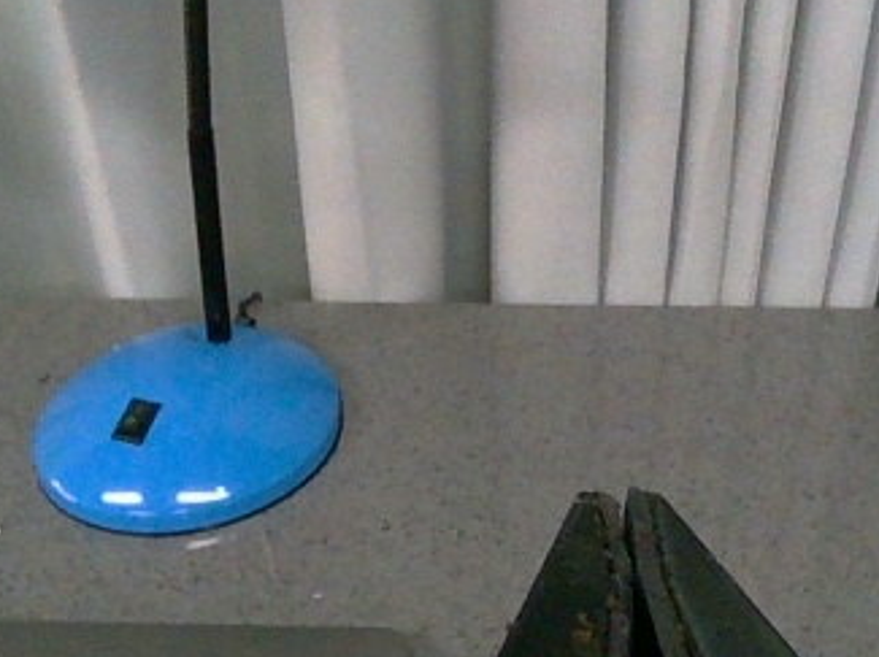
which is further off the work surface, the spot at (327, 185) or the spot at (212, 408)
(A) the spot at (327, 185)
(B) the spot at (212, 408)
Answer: (A)
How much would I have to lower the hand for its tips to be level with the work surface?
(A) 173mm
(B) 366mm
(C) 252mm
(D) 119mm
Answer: (C)
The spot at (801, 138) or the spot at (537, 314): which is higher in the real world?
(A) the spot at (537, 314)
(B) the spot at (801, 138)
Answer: (B)
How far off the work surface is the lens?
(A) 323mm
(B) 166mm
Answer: (A)
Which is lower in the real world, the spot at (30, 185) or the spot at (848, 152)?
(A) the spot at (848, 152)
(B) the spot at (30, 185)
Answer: (B)
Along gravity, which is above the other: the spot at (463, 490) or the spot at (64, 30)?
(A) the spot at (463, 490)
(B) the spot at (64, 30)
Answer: (B)
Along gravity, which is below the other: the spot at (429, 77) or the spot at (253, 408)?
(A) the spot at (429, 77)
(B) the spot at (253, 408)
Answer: (B)
